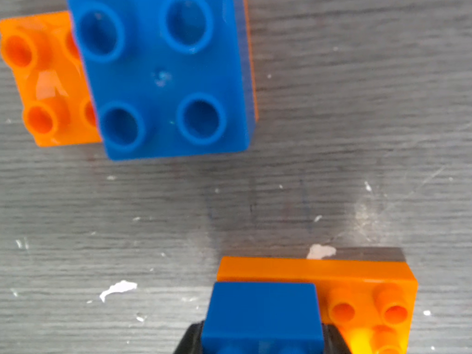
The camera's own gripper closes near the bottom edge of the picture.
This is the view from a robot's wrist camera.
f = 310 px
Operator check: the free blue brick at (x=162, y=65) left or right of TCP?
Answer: left
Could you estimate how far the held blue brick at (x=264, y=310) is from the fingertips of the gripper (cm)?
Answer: approximately 1.5 cm
